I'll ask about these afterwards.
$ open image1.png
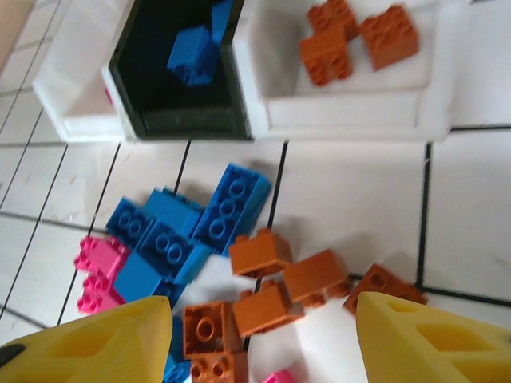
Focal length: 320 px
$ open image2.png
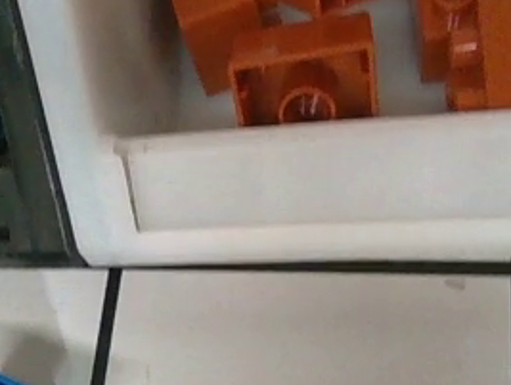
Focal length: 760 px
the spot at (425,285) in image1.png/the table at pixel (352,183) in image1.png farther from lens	the table at pixel (352,183) in image1.png
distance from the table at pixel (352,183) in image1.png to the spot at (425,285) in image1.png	7.6 centimetres
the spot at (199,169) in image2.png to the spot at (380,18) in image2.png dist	8.4 centimetres
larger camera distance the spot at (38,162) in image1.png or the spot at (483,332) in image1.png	the spot at (38,162) in image1.png
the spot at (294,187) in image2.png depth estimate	15.8 centimetres
